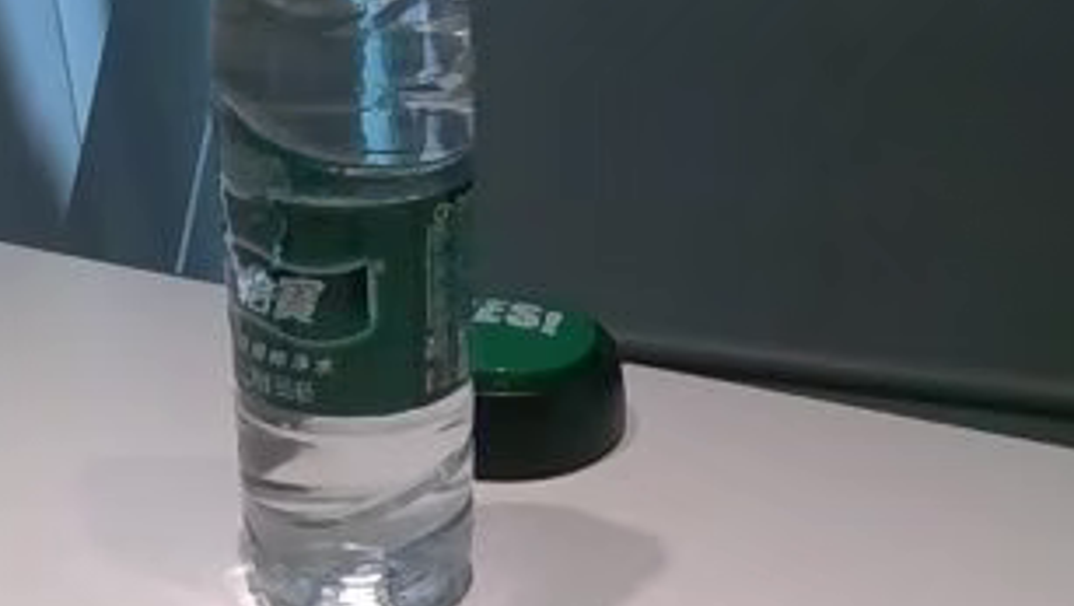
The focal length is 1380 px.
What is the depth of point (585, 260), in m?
1.057
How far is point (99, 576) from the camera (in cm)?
39.0
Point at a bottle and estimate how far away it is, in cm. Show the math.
Pixel: (337, 5)
Endpoints: (223, 154), (471, 143)
Apparent size = √((471 - 223)² + (154 - 143)²) = 248 px
Real size ≈ 5.5 cm
Distance from the camera = focal length · real size / apparent size = 1380 · 5.5 / 248 = 30.6 cm
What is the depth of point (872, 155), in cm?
96.4
